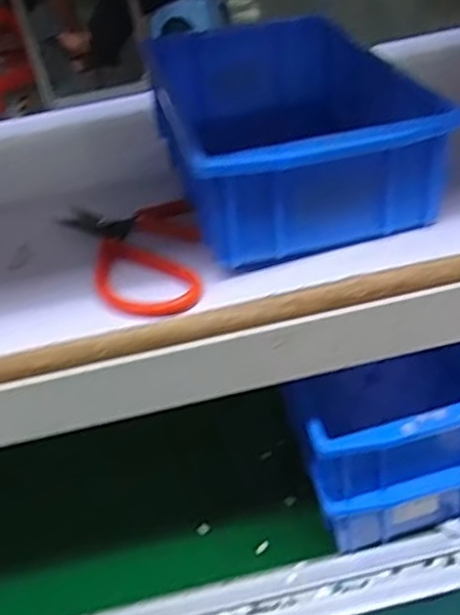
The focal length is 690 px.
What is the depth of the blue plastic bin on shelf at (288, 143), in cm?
40.8
